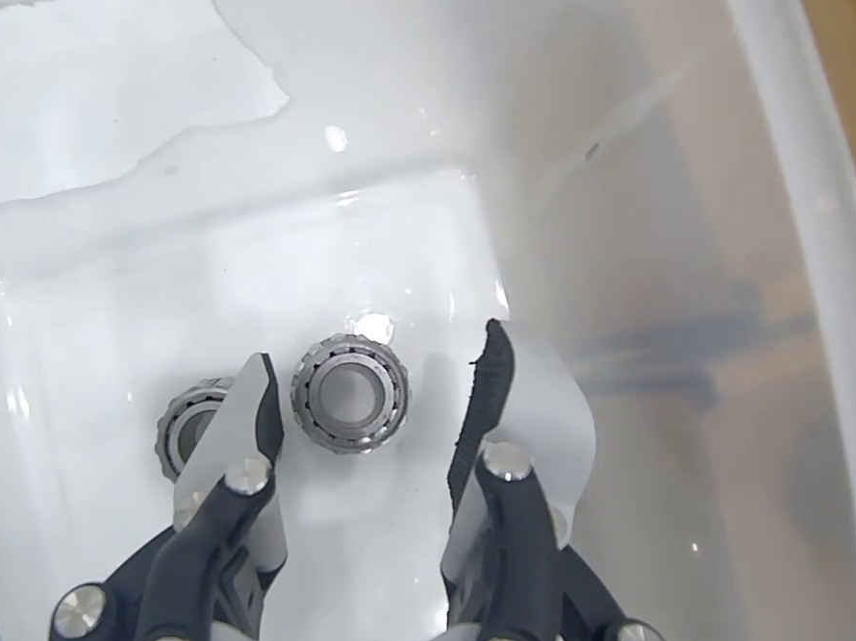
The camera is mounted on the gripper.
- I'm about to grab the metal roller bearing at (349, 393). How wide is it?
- Around 0.036 m
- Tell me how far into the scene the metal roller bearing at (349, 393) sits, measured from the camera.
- Around 0.141 m
